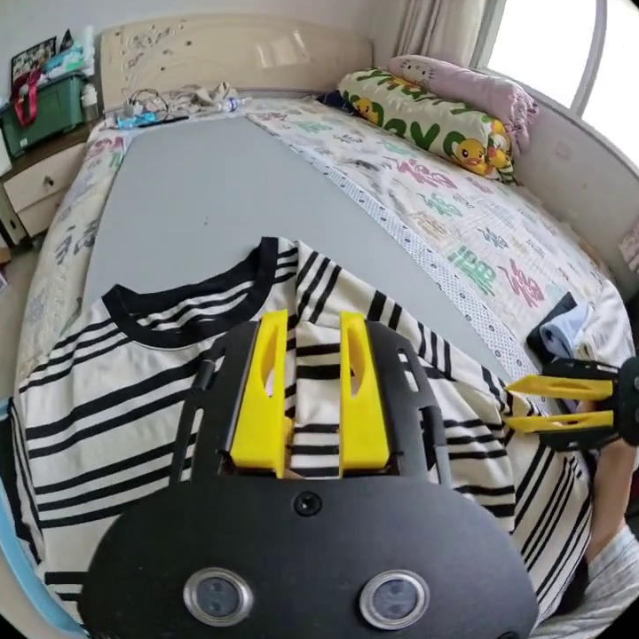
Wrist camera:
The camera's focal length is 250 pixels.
Query: Which is further into the scene, the surface at (190, 288) or the surface at (367, 114)?
Result: surface at (367, 114)
Query: Which object, the surface at (362, 98) or the surface at (440, 185), has more distance to the camera?
Result: surface at (362, 98)
Query: Compute the depth of the surface at (519, 284) in camera coordinates. (in cm) No need to be exact.
Result: 54
Query: i need the depth for the surface at (119, 182)
(in cm) No need to be exact.
Result: 52
Query: How far away from the viewer does the surface at (504, 427) sit (cm)? No need to be exact.
Result: 28
Query: How far are the surface at (504, 427) and the surface at (119, 182) from each other (cm)? No need to be exact.
Result: 104
